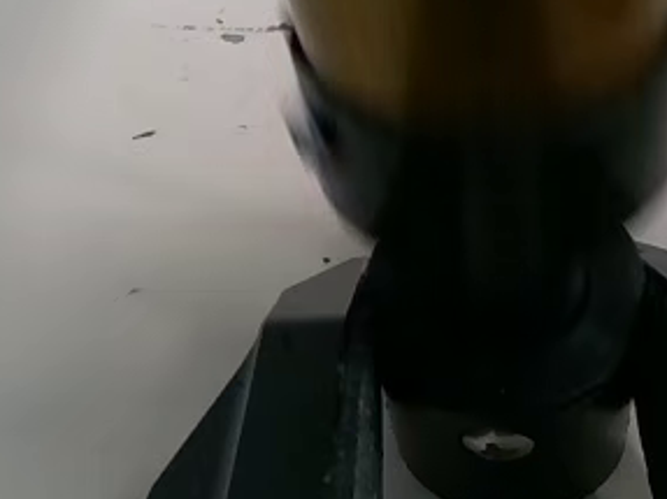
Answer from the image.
| the spot at pixel x=194, y=82 depth estimate | 5.6 inches |
| lens-to-spot at pixel x=317, y=138 distance | 2.9 inches |
| sensor-to-spot at pixel x=324, y=170 distance | 3.0 inches |
| range to the spot at pixel x=166, y=228 | 4.8 inches |
| Euclidean distance the spot at pixel x=324, y=170 to the spot at pixel x=166, y=228 | 2.0 inches |
